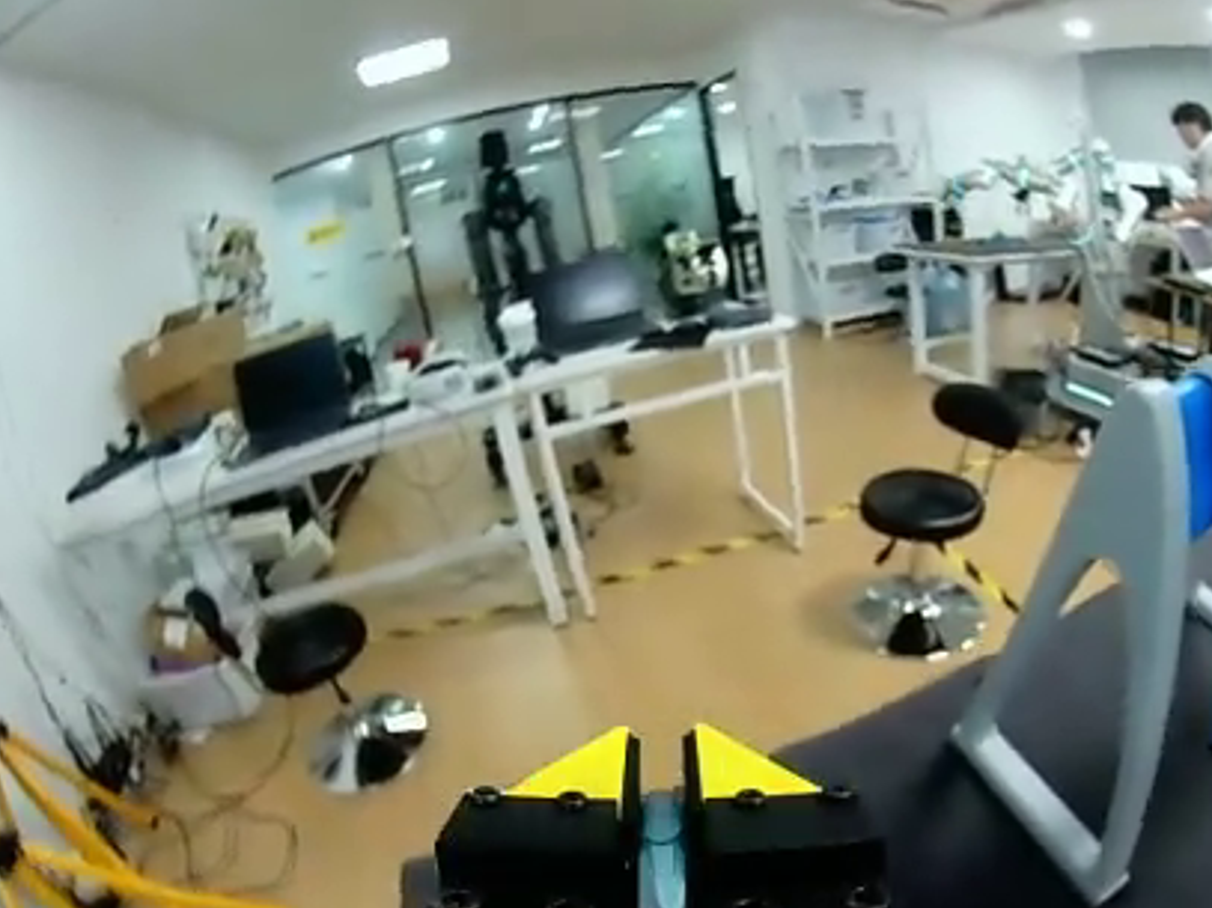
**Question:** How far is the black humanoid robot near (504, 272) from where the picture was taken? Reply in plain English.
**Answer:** Close to 2848 millimeters.

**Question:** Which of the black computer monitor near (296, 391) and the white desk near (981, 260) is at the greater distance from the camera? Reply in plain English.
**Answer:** The white desk is further away.

